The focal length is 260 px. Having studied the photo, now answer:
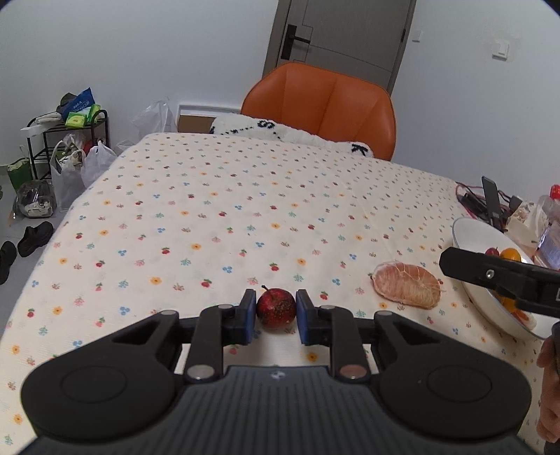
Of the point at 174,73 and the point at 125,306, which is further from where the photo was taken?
the point at 174,73

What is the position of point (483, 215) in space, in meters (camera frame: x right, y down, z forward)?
(0.423, -0.038, 0.413)

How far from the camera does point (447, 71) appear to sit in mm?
980

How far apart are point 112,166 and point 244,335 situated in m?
0.31

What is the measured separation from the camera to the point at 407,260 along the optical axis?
0.25m

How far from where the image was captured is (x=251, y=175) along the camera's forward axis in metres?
0.33

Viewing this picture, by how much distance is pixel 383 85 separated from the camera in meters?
1.49

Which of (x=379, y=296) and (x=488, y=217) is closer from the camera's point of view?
(x=379, y=296)

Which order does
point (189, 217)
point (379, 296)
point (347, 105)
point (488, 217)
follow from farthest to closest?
1. point (347, 105)
2. point (488, 217)
3. point (189, 217)
4. point (379, 296)

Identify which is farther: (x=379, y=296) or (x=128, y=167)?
(x=128, y=167)

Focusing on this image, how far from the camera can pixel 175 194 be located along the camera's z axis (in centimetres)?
26.3

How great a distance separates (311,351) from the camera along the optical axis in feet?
0.51

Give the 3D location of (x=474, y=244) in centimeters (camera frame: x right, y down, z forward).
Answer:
(26.8, 1.4, 28.1)

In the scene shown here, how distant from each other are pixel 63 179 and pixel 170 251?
4.819ft

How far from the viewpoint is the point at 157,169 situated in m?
0.30

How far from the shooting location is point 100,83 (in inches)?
46.55

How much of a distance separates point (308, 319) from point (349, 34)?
69.96 inches

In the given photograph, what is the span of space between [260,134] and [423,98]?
1.17 meters

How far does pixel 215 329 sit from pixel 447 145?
142.2 centimetres

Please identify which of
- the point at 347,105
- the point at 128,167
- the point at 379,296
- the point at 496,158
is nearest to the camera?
the point at 379,296

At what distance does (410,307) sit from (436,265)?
0.295ft

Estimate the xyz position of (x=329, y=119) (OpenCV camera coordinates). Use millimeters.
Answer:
(164, -361, 760)

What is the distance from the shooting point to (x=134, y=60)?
115.5cm
